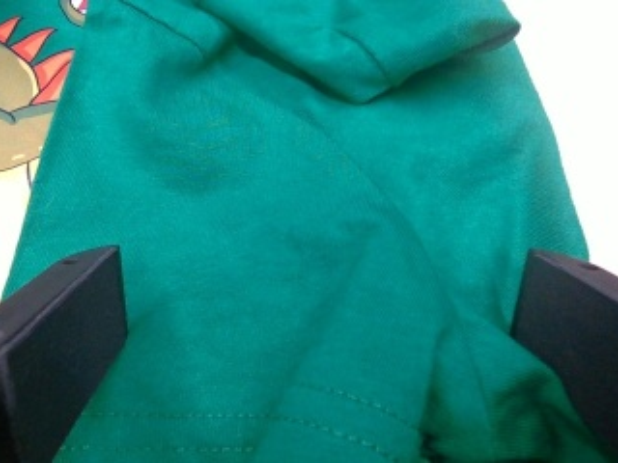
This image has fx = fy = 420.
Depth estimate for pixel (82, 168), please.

Its depth is about 9.5 cm.

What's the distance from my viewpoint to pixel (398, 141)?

It's 10.8 cm away.

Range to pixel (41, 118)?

Pixel (41, 118) sits about 10.8 cm away.

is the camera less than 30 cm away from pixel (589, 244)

Yes.

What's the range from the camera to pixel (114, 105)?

Its depth is about 10.5 cm.

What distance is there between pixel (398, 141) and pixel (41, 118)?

Approximately 9.6 cm.

